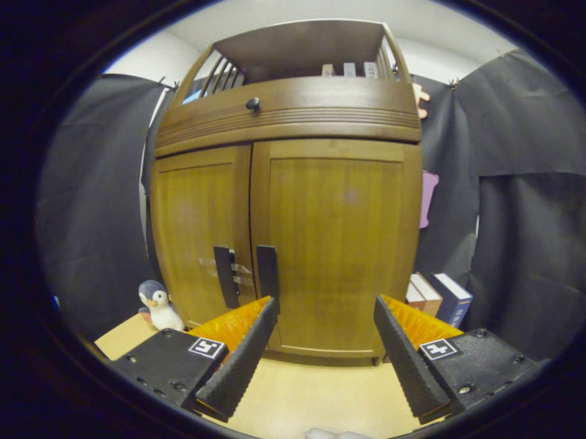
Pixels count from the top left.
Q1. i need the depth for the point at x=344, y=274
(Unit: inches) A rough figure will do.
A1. It's 13in away.

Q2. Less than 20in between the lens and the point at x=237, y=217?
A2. Yep

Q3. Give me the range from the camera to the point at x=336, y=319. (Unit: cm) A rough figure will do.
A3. The camera is 35cm from the point at x=336, y=319.

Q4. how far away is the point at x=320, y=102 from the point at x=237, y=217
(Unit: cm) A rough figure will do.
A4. Around 27cm, point to point.

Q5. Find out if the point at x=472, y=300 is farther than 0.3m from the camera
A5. Yep

